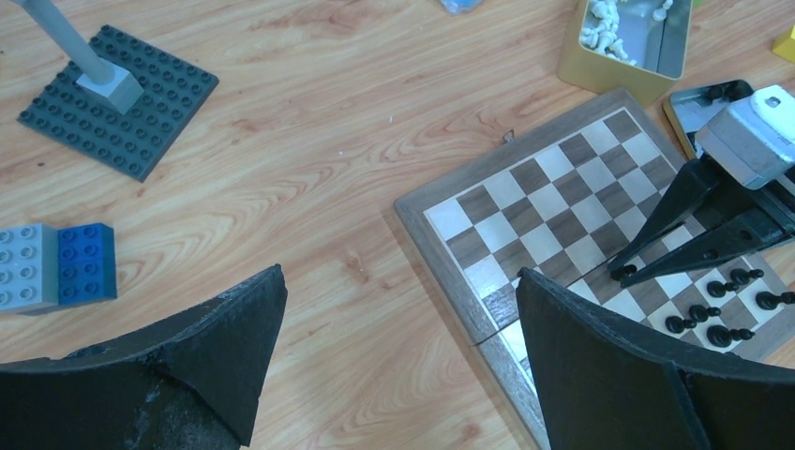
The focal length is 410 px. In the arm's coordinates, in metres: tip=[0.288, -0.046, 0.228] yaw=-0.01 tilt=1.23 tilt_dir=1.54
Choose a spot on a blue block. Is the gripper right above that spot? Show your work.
Blue block: at (86, 239)
Where the gripper would land: (386, 332)
Offset right in the image ≈ -0.252 m
Offset up in the image ≈ 0.067 m
Image right, in the arm's axes = (cos(yaw), sin(yaw)) = (cos(-0.01), sin(-0.01)) = (1.000, -0.010)
Image up, in the arm's axes = (-sin(yaw), cos(yaw)) = (0.010, 1.000)
Move = offset right × image right + offset up × image up = -0.252 × (1.000, -0.010) + 0.067 × (0.010, 1.000) = (-0.251, 0.070) m
Goal = tip + move = (0.288, -0.046) + (-0.251, 0.070) = (0.037, 0.024) m
Length of the move = √((-0.251)² + 0.070²) = 0.261 m
Lined up (within 0.02 m)? 0.261 ≥ 0.02, so no
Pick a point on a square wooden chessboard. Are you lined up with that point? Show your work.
Square wooden chessboard: at (547, 203)
Where the gripper would land: (386, 332)
Offset right in the image ≈ 0.149 m
Offset up in the image ≈ 0.116 m
Image right, in the arm's axes = (cos(yaw), sin(yaw)) = (cos(-0.01), sin(-0.01)) = (1.000, -0.010)
Image up, in the arm's axes = (-sin(yaw), cos(yaw)) = (0.010, 1.000)
Move = offset right × image right + offset up × image up = 0.149 × (1.000, -0.010) + 0.116 × (0.010, 1.000) = (0.150, 0.115) m
Goal = tip + move = (0.288, -0.046) + (0.150, 0.115) = (0.438, 0.069) m
Length of the move = √(0.150² + 0.115²) = 0.189 m
Lined up (within 0.02 m)? 0.189 ≥ 0.02, so no
